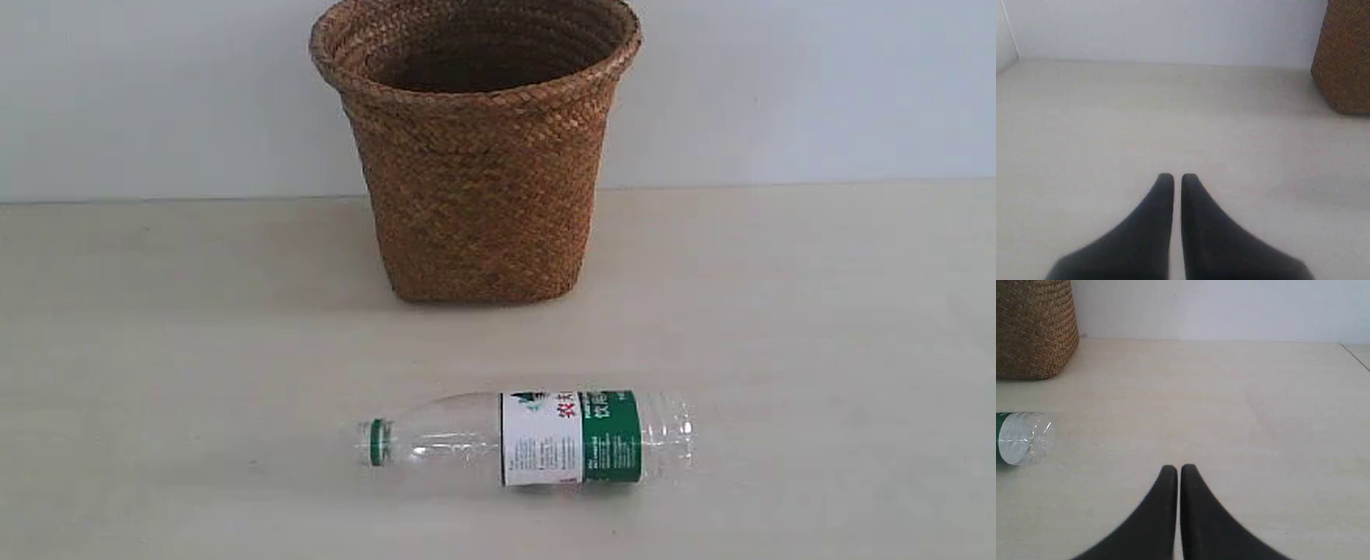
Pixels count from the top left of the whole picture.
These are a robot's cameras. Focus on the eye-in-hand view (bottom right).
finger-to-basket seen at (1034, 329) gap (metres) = 0.433
